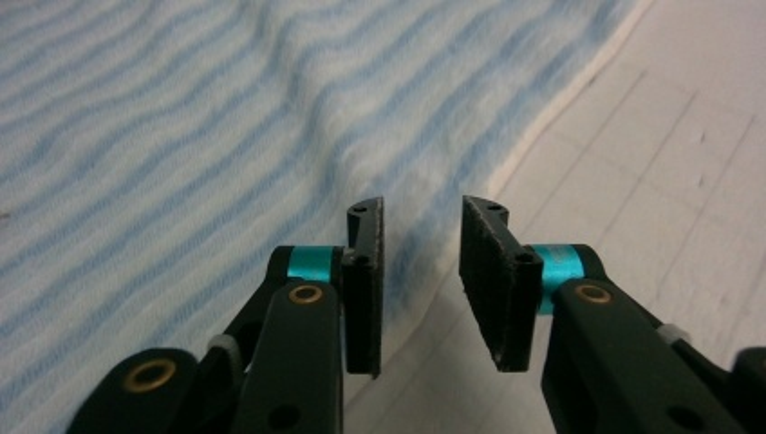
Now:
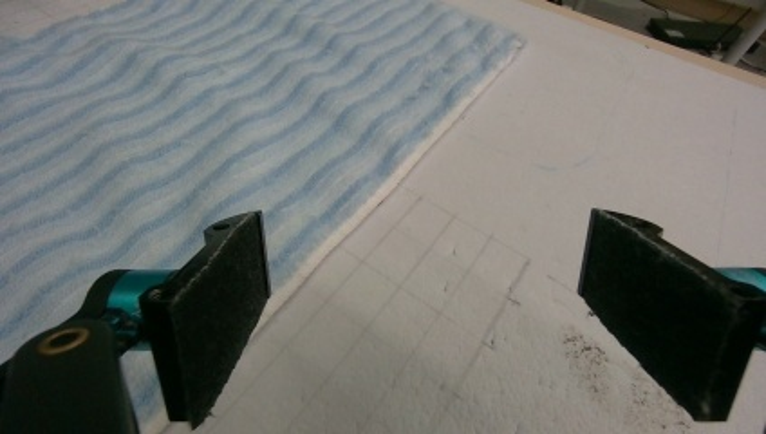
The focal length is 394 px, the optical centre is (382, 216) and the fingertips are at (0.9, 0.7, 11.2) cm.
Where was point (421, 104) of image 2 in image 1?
out of view
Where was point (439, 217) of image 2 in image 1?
[675, 96]
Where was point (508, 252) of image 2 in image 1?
out of view
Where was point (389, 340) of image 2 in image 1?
[641, 241]
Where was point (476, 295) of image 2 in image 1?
[746, 191]
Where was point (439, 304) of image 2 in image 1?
[698, 201]
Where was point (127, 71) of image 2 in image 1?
out of view
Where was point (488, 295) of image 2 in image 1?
[764, 191]
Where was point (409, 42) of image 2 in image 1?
out of view
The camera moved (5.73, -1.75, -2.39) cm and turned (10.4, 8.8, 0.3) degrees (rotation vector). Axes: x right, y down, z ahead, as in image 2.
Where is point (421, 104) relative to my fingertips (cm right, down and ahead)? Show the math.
Same point in image 1: out of view, so can't triangulate
Depth ≈ 24.4 cm
Right of the camera = (x − centre x) × depth / focal length = (421 − 382) × 24.4 / 394 = 2.4 cm
Down from the camera = (y − centre y) × depth / focal length = (104 − 216) × 24.4 / 394 = -6.9 cm
Offset = (right, down, depth) − fingertips = (2.4, -6.9, 24.4) − (0.9, 0.7, 11.2) = (1.5, -7.6, 13.2) cm
Is that point where the fingertips would close? no
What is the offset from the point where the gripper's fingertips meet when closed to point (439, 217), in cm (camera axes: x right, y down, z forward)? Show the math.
Same point in image 1: (675, 96)
Lens distortion: small
Corrected for the turn = (675, 96) rotated by (-10.4, -8.8, -0.3) degrees = (582, 177)
Shift in x = 582 − 439 = 143 px
Pixels from centre = 582 − 382 = 200 px
Depth = (focal length × move right − pixels from centre × move ahead) / shift = (394 × 5.73 − 200 × (-2.39)) / 143 = (2257.62 − (-478)) / 143 = 2735.62 / 143 = 19.1 cm
Right of the camera = (x − centre x) × depth / focal length = (439 − 382) × 19.1 / 394 = 2.8 cm
Down from the camera = (y − centre y) × depth / focal length = (217 − 216) × 19.1 / 394 = 0.0 cm
Offset = (right, down, depth) − fingertips = (2.8, 0.0, 19.1) − (0.9, 0.7, 11.2) = (1.9, -0.7, 7.9) cm
Is that point where the fingertips would close? no
